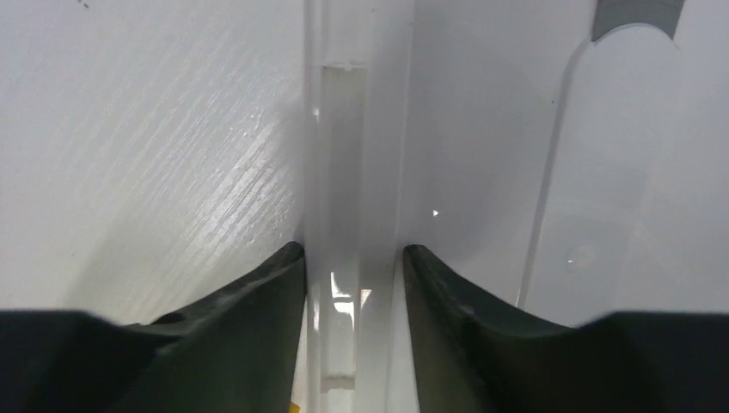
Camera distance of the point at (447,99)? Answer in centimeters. 13.5 cm
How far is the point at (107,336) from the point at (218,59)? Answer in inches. 4.6 in
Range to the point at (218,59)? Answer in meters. 0.130 m
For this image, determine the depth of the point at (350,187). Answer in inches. 5.7 in
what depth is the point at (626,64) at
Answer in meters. 0.133 m
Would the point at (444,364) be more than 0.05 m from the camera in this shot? Yes
